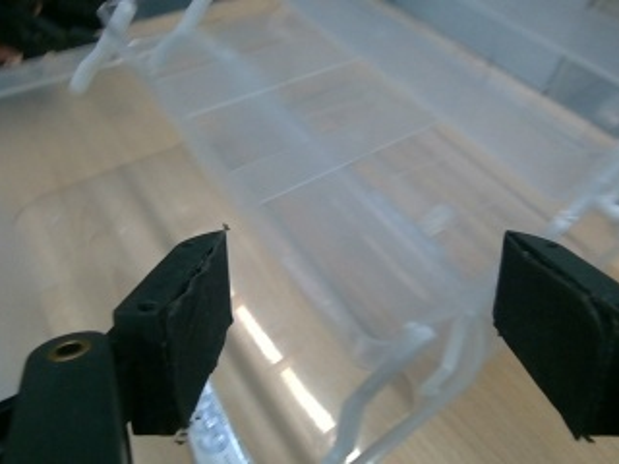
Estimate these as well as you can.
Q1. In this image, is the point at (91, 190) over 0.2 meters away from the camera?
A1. Yes.

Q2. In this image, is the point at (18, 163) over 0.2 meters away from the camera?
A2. Yes.

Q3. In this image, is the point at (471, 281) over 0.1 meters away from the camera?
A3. Yes.

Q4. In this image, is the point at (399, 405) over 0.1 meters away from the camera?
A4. Yes.

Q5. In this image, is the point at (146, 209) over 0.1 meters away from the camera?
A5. Yes.

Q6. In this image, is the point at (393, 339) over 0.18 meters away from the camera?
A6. Yes.

